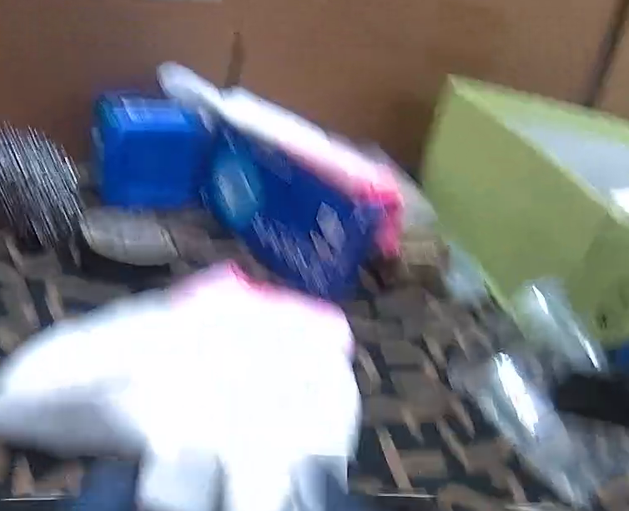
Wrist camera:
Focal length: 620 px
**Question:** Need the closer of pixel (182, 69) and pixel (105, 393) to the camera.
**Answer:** That would be pixel (105, 393).

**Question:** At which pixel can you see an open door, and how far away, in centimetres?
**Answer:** I can't spot any open door.

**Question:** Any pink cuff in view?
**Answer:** Yes.

